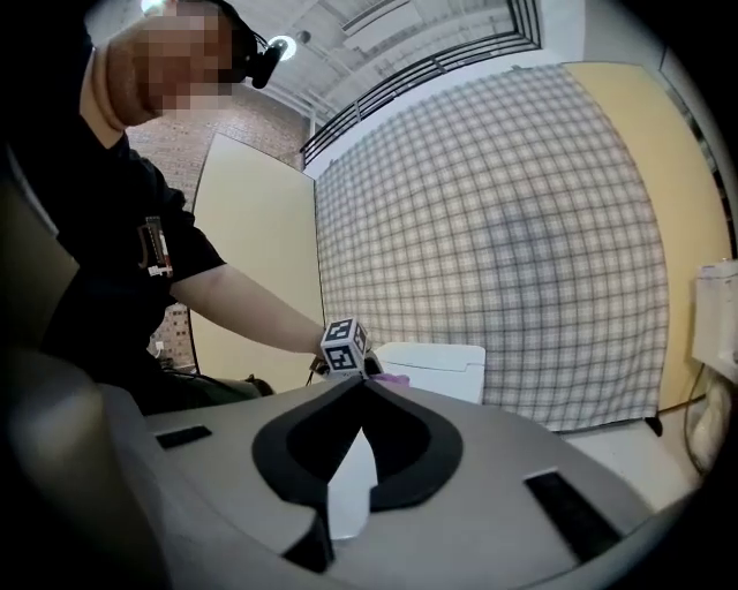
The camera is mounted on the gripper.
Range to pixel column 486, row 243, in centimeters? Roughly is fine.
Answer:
61 cm
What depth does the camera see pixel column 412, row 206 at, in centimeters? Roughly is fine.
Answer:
79 cm
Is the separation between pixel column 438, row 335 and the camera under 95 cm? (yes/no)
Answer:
yes
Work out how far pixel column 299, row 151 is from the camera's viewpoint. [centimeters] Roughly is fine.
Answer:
282 cm
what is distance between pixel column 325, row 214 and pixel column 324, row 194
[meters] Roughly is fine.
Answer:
0.19 m
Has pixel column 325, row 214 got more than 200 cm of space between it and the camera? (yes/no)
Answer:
no
